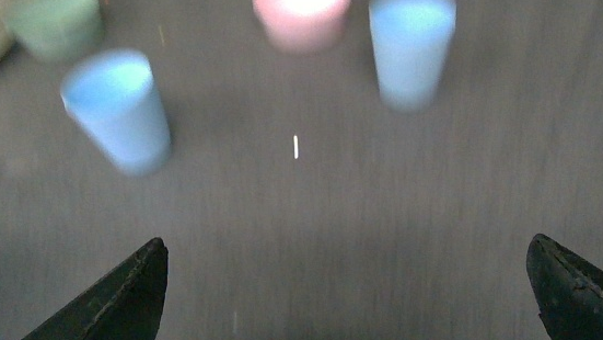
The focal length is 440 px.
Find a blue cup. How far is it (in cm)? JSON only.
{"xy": [111, 98], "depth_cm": 40.1}
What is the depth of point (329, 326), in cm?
29.2
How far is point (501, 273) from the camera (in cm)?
30.7
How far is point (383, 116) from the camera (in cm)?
43.7
